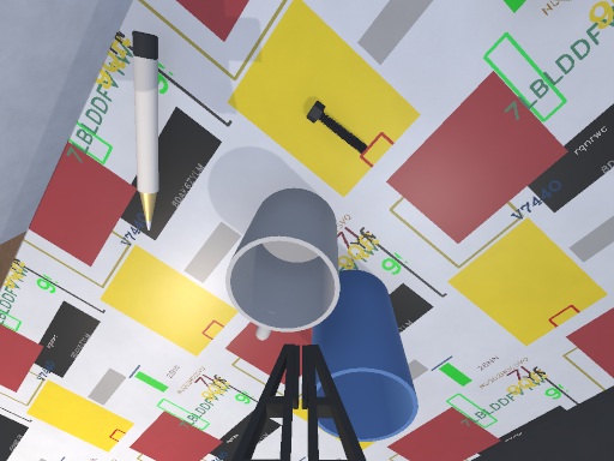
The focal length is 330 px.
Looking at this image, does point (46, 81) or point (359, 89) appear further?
point (46, 81)

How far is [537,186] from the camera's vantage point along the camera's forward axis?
9.92 inches

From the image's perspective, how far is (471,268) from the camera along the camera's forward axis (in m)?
0.286

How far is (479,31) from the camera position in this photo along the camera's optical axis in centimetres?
21.1

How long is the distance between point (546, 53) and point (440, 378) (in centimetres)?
30.4

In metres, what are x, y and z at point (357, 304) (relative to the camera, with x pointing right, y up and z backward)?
(0.039, -0.056, -0.249)

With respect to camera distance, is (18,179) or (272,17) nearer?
(272,17)

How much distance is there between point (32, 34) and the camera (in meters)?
0.617

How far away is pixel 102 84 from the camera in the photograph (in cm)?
24.0

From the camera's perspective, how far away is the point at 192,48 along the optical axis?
226 millimetres

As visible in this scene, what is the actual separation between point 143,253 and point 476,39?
313mm

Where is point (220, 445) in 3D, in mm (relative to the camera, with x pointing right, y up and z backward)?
(-112, -277, -420)

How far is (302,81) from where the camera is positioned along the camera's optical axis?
23.0 cm

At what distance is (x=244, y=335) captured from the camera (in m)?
0.336

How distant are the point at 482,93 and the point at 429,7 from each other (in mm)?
67

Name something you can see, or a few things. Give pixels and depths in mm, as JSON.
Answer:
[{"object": "bolt", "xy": [335, 126], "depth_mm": 234}, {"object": "mug", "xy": [287, 269], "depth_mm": 278}, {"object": "marker", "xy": [146, 118], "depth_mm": 234}]

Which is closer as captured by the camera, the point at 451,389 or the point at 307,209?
the point at 307,209

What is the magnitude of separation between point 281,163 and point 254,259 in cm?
7.8
